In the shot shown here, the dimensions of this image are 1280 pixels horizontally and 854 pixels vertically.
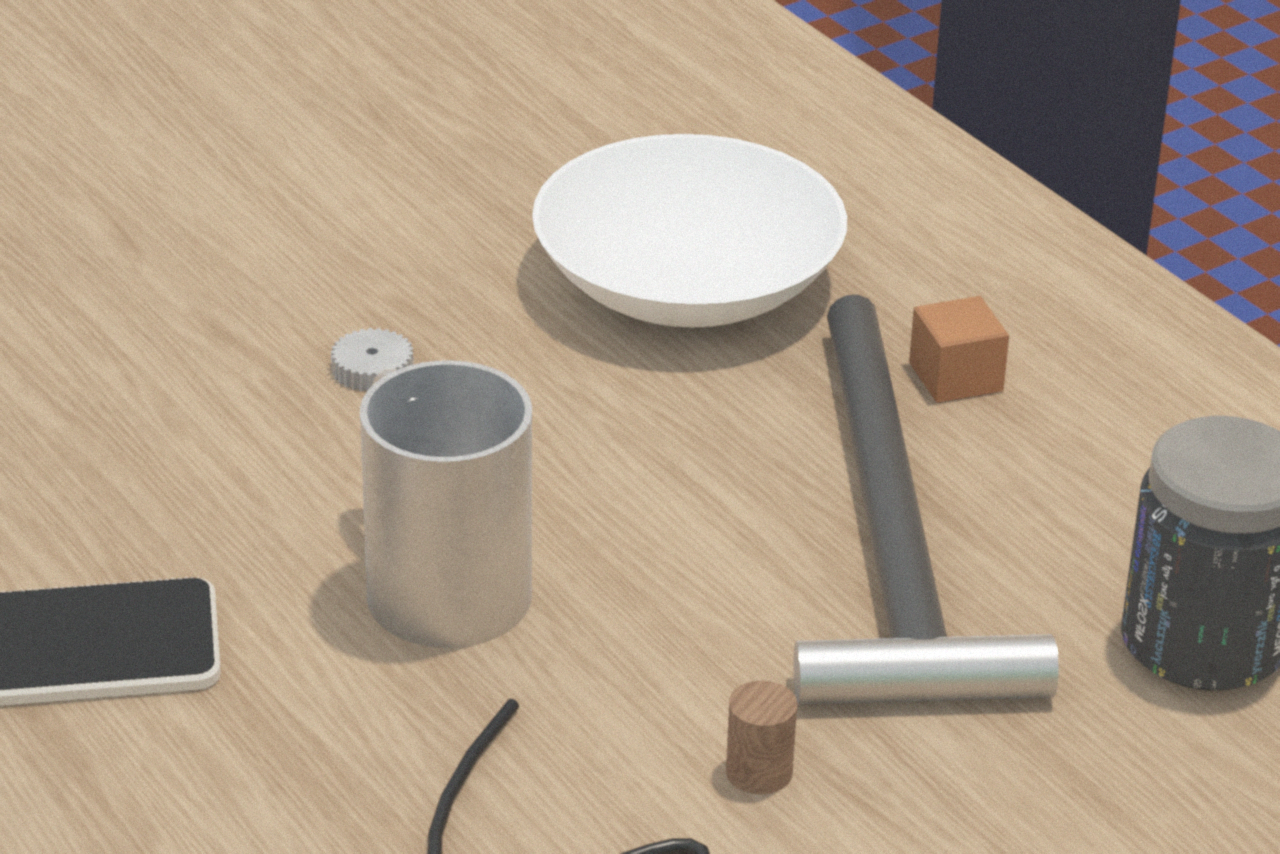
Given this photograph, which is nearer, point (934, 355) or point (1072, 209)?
point (934, 355)

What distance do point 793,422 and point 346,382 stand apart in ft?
0.709

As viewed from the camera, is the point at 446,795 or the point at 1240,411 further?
the point at 1240,411

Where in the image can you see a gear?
[368,356]

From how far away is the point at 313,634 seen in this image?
1417 mm

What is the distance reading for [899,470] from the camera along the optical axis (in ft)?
4.858

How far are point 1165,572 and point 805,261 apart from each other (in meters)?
0.334

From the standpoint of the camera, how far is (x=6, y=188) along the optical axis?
170.5 centimetres

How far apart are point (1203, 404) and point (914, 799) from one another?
0.325 m

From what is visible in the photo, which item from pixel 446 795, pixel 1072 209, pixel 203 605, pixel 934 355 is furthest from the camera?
pixel 1072 209

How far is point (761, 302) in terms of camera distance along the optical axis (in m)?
1.572

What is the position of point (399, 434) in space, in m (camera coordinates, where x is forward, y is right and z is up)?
(1.420, -0.105, -0.003)

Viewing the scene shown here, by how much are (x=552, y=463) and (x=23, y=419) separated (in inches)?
9.97

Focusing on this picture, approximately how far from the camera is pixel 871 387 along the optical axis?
5.025 feet

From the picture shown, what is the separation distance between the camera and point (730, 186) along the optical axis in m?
1.682

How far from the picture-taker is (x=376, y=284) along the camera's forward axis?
163.9 centimetres

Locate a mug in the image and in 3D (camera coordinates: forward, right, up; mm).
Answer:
(447, 508), at (1366, -81, -34)

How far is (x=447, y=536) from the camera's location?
1375 mm

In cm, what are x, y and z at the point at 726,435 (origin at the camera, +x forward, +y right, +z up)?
(154.1, 4.1, -0.4)
